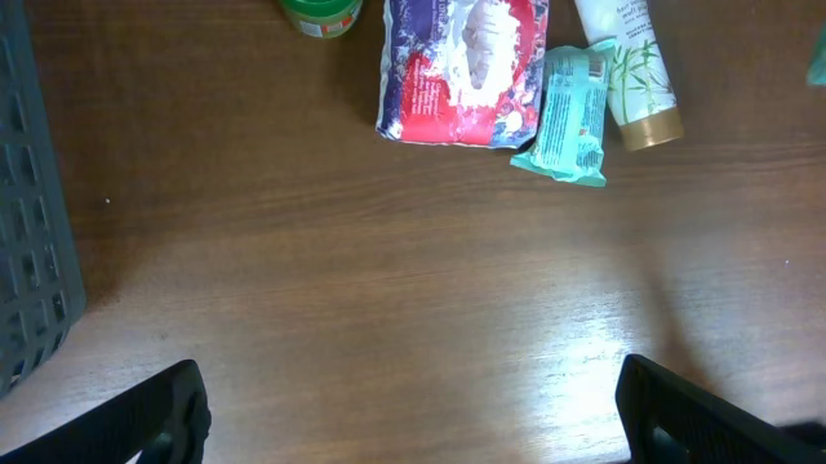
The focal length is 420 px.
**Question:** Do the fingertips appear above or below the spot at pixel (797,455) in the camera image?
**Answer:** above

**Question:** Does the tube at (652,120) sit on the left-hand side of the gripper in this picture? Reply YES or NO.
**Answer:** NO

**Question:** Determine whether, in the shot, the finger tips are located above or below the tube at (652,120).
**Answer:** below

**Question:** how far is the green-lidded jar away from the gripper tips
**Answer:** 11.0 in

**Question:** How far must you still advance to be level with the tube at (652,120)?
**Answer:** 11.5 in

